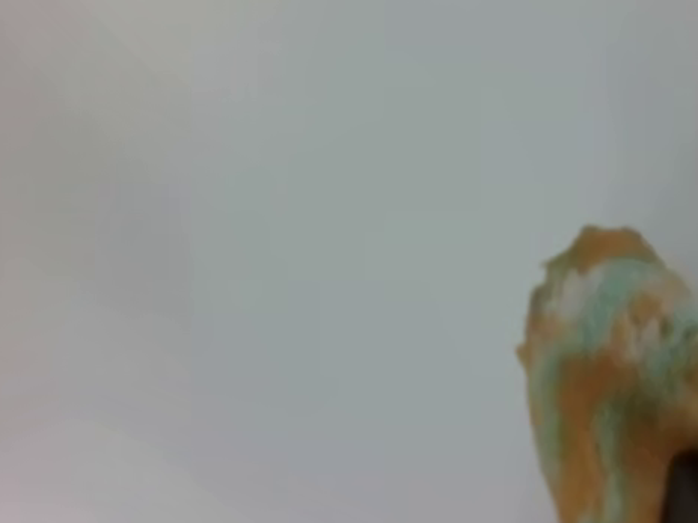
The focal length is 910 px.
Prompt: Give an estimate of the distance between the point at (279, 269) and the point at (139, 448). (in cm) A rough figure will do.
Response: About 5cm.

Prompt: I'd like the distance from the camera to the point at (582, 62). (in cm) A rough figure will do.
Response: About 22cm.

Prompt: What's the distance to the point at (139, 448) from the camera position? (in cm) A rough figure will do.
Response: About 22cm.

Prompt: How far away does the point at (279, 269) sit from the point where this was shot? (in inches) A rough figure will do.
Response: About 9in.

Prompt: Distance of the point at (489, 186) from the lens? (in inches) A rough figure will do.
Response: About 9in.

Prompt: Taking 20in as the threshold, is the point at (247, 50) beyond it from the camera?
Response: Nope.

